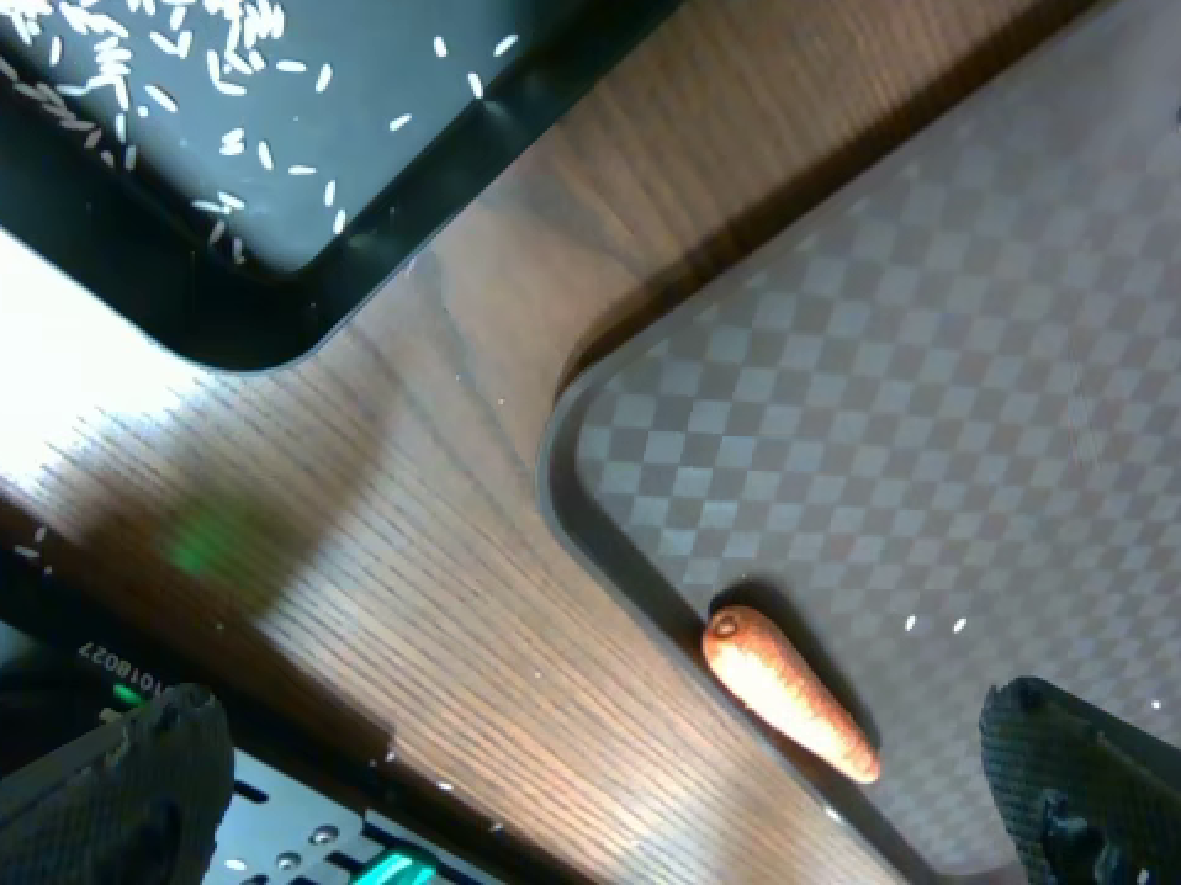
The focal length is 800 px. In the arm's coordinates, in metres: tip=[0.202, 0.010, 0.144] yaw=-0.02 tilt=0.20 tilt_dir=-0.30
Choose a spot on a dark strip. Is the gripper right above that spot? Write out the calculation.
Dark strip: pixel (97, 656)
Spot straight below the gripper: (494, 301)
Offset right in the picture ≈ -0.123 m
Offset up in the picture ≈ -0.095 m
Picture right, in the arm's axes = (cos(yaw), sin(yaw)) = (cos(-0.02), sin(-0.02)) = (1.000, -0.020)
Picture up, in the arm's axes = (-sin(yaw), cos(yaw)) = (0.020, 1.000)
Move = offset right · picture right + offset up · picture up = -0.123 · (1.000, -0.020) + (-0.095) · (0.020, 1.000) = (-0.125, -0.093) m
New position = tip + move = (0.202, 0.010) + (-0.125, -0.093) = (0.077, -0.083) m
Length of the move = √((-0.125)² + (-0.093)²) = 0.156 m
Lined up (within 0.02 m)? 0.156 ≥ 0.02, so no
